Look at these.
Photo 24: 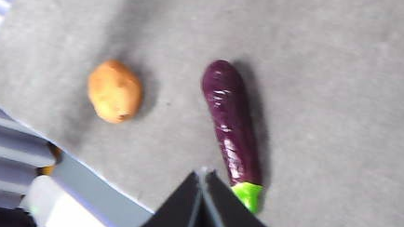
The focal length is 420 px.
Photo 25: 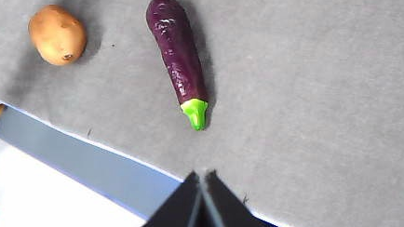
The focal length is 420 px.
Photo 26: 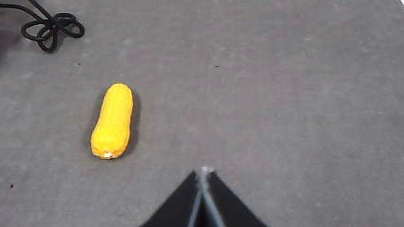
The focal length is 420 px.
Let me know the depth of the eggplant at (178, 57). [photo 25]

Approximately 44.7 centimeters.

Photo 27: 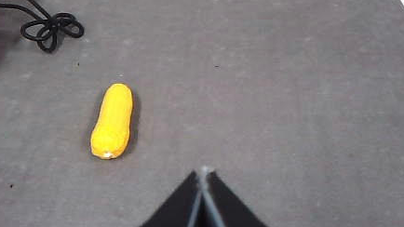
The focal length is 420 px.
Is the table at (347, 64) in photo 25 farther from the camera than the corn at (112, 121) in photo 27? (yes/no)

No.

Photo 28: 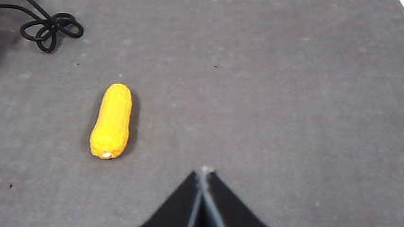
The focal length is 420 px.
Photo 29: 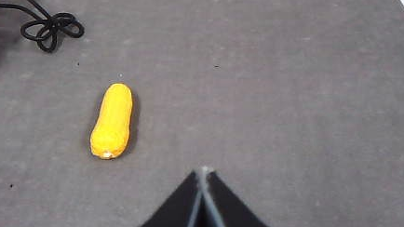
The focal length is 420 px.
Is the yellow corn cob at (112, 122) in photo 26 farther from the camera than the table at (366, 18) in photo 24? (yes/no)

Yes.

